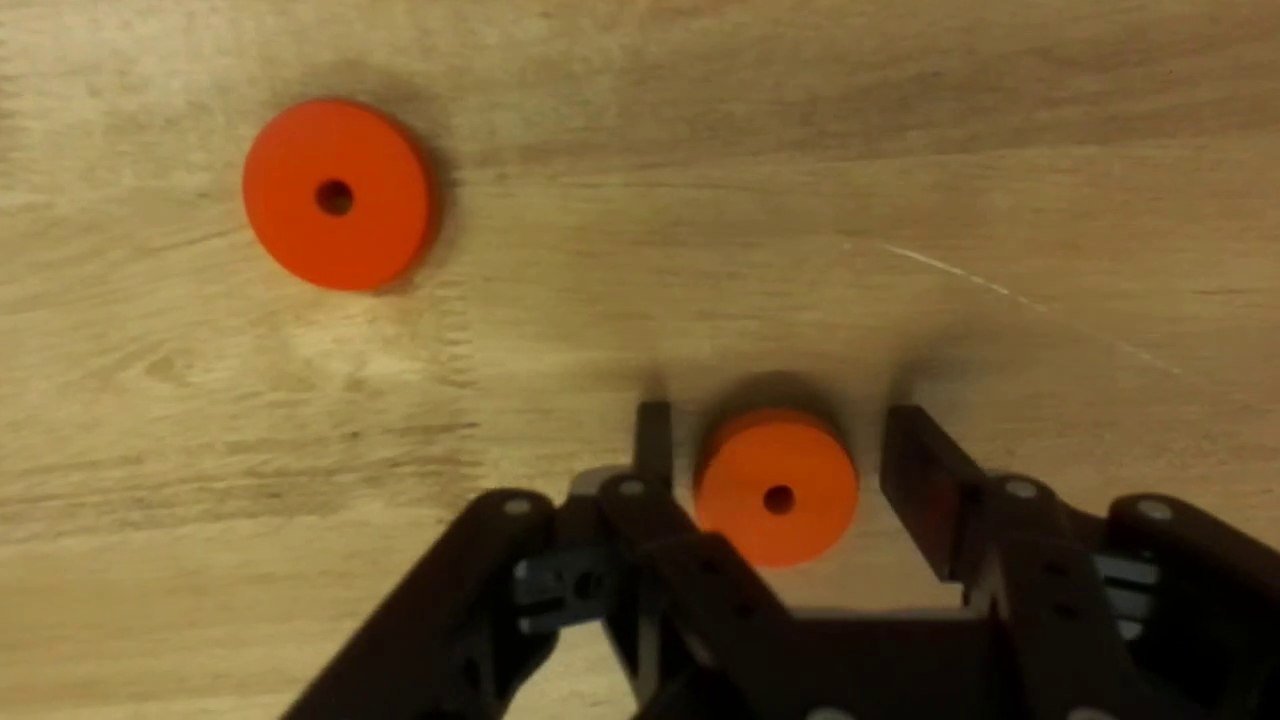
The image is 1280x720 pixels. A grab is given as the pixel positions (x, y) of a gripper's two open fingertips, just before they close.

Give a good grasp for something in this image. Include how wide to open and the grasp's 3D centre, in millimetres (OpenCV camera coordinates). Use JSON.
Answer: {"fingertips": [[320, 47], [380, 332]], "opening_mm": 57, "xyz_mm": [-60, -34, 150]}

